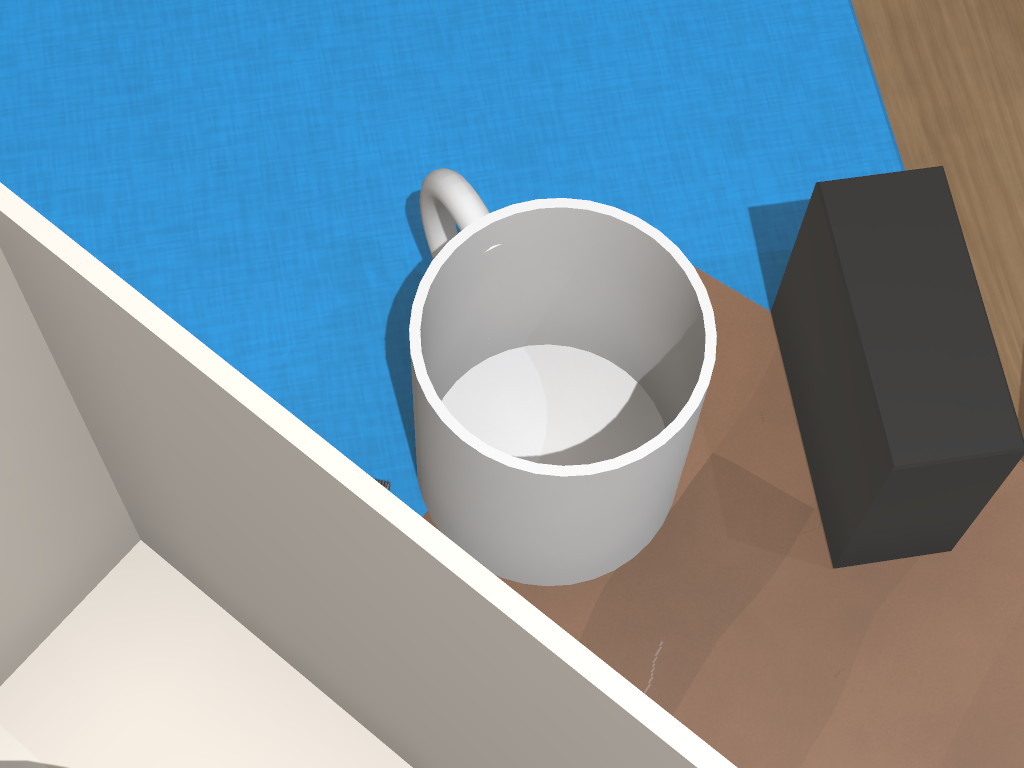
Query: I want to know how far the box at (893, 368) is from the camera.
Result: 50.9 cm
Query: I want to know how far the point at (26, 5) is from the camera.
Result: 65.3 cm
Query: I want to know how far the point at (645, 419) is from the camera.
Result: 59.1 cm
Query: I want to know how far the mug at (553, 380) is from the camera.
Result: 59.5 cm
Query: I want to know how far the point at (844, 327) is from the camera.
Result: 52.5 cm
